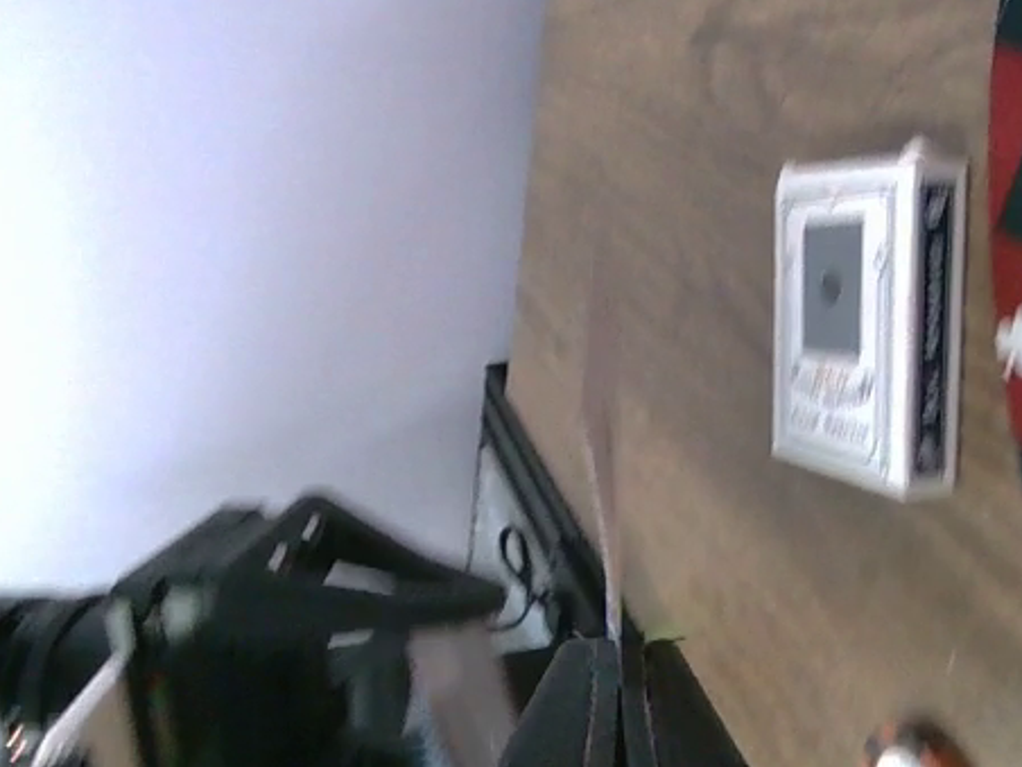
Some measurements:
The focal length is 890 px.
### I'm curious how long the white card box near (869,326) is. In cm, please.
Around 9.3 cm.

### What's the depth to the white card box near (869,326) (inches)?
Around 9.6 in.

